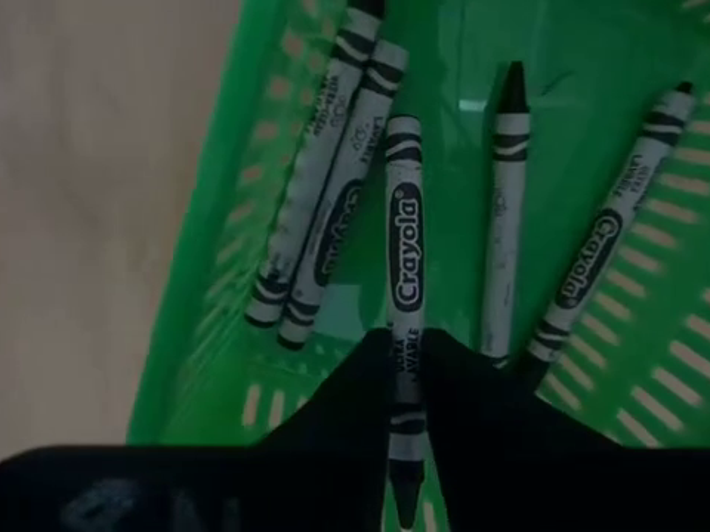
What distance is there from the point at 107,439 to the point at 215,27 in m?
0.118

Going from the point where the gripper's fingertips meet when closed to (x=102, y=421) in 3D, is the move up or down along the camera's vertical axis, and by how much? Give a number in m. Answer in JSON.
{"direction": "down", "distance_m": 0.025}

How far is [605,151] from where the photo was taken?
0.397 feet

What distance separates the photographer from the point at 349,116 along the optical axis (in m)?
0.110

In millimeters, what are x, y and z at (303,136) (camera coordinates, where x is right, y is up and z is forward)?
(-12, 30, 110)

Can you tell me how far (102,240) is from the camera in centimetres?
12.2

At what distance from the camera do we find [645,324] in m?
0.114

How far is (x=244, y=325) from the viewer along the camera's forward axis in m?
0.124

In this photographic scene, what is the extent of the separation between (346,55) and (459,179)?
0.134ft

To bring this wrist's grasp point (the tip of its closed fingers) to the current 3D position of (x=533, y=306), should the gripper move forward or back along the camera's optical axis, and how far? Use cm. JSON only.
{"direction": "forward", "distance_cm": 2.4}

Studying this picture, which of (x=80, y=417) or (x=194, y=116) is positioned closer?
(x=194, y=116)

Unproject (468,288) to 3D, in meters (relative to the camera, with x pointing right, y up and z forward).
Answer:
(0.031, -0.006, 0.131)

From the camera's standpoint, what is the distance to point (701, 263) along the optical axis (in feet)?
0.348

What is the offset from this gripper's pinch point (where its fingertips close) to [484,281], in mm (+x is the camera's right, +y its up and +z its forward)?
(22, 16, 19)

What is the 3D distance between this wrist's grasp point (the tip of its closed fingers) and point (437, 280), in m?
0.028

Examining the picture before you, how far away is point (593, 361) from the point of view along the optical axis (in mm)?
124

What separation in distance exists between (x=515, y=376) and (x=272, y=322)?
2.77 inches

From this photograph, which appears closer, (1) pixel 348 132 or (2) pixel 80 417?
(1) pixel 348 132

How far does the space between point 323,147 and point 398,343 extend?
48 millimetres

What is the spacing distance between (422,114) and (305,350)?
7.0 centimetres

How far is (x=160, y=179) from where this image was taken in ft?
0.389

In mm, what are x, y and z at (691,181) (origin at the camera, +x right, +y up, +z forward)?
(81, 20, 112)

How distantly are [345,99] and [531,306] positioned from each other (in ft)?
0.247

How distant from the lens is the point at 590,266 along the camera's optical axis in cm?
12.3
